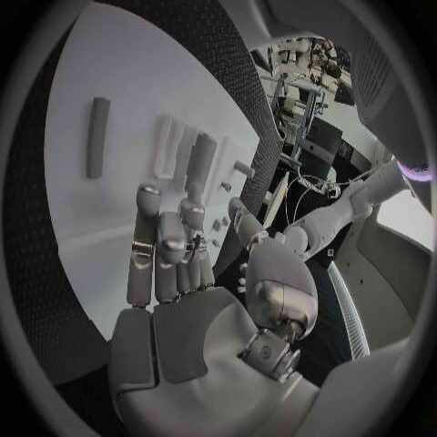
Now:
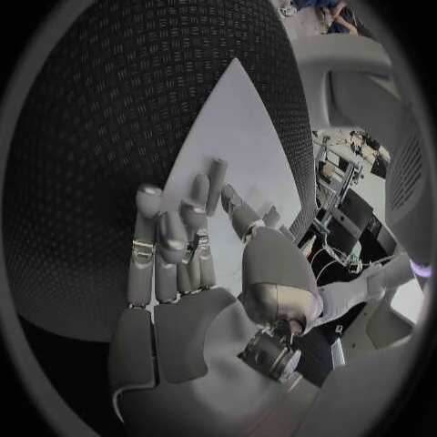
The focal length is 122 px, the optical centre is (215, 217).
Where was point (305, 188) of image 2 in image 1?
[257, 114]
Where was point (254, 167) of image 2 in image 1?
[152, 93]
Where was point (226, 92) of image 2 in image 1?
out of view
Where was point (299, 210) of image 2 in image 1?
[258, 142]
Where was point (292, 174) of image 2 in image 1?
[228, 93]
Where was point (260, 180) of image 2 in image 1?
[171, 106]
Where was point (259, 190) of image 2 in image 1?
[176, 120]
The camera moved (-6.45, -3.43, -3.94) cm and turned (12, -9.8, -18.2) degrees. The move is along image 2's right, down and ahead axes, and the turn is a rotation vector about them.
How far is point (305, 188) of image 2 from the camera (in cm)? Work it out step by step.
Same point in image 1: (257, 114)
Lens distortion: too large to triangulate
Depth ≈ 28.8 cm
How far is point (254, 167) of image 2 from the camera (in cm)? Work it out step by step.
Same point in image 1: (152, 93)
Lens distortion: too large to triangulate
Depth ≈ 14.8 cm
